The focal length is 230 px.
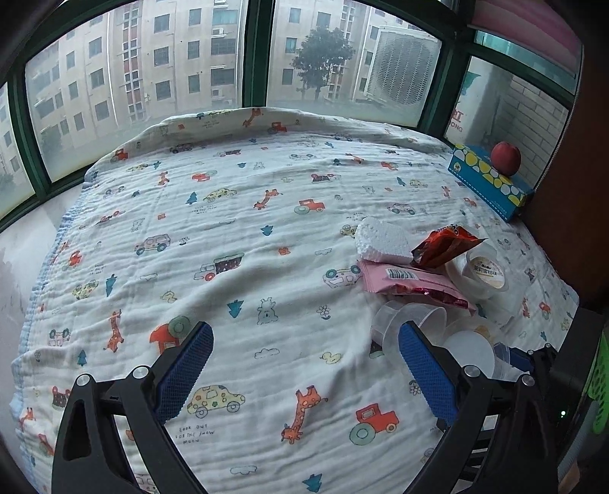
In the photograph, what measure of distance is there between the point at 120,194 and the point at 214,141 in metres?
0.234

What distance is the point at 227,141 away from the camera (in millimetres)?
451

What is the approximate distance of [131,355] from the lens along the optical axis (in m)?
0.165

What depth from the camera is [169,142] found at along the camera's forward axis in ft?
1.327

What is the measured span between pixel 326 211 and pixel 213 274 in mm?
175

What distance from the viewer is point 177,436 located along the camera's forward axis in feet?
0.423

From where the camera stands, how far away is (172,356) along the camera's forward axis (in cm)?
7.6

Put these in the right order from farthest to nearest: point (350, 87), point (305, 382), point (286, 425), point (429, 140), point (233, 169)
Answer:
point (429, 140)
point (350, 87)
point (233, 169)
point (305, 382)
point (286, 425)

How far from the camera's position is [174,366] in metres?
0.071

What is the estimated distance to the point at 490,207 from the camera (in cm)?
42.9

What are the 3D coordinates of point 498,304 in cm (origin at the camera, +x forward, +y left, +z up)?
(24.6, -27.9, -6.7)

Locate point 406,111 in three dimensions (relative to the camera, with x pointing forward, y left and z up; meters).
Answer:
(0.627, -0.347, 0.499)

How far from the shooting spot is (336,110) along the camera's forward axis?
556 millimetres

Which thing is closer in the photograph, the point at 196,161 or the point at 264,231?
the point at 264,231

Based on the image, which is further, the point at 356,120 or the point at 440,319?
the point at 356,120

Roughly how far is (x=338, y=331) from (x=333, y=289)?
0.153ft

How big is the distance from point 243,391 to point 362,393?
100 millimetres
